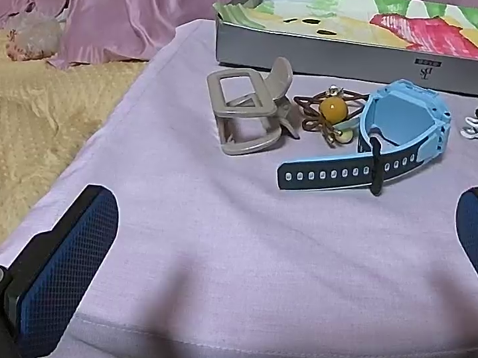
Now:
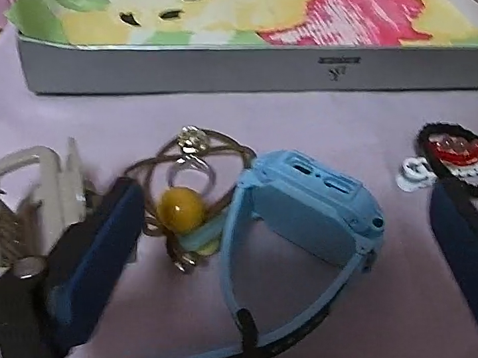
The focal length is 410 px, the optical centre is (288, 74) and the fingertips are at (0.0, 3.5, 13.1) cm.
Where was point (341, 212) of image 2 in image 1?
[428, 104]
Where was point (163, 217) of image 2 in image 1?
[323, 113]
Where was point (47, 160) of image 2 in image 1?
[255, 74]
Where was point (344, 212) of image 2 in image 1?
[430, 104]
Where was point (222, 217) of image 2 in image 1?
[356, 117]
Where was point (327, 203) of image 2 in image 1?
[420, 99]
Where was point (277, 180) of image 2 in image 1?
[393, 91]
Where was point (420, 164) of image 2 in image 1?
[476, 122]
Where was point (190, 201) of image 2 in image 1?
[340, 105]
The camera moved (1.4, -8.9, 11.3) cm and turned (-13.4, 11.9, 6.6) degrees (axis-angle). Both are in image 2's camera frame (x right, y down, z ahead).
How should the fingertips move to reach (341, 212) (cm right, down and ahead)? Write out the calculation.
Same point in image 1: (428, 104)
Lens distortion: small
Corrected for the turn = (428, 104) rotated by (13.4, -11.9, -6.6) degrees = (336, -3)
Shift in y = -3 − 212 = -215 px
Pixels from centre = -3 − 74 = -77 px
Depth = (focal length × move down − pixels from centre × move ahead) / shift = (410 × (-8.9) − (-77) × 11.3) / (-215) = (-3649 − (-870.1)) / (-215) = -2778.9 / (-215) = 12.9 cm
Right of the camera ≈ 1.8 cm
Down from the camera ≈ 4.6 cm
From the fingertips = (right, down, depth) − fingertips = (1.8, 4.6, 12.9) − (0.0, 3.5, 13.1) = (1.8, 1.1, -0.2) cm
Between the fingers? yes
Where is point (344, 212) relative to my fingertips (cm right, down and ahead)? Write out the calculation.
Same point in image 1: (430, 104)
Lens distortion: small
Corrected for the turn = (430, 104) rotated by (13.4, -11.9, -6.6) degrees = (338, -3)
Shift in y = -3 − 212 = -215 px
Pixels from centre = -3 − 74 = -77 px
Depth = (focal length × move down − pixels from centre × move ahead) / shift = (410 × (-8.9) − (-77) × 11.3) / (-215) = (-3649 − (-870.1)) / (-215) = -2778.9 / (-215) = 12.9 cm
Right of the camera ≈ 1.9 cm
Down from the camera ≈ 4.6 cm
From the fingertips = (right, down, depth) − fingertips = (1.9, 4.6, 12.9) − (0.0, 3.5, 13.1) = (1.9, 1.1, -0.2) cm
Between the fingers? yes
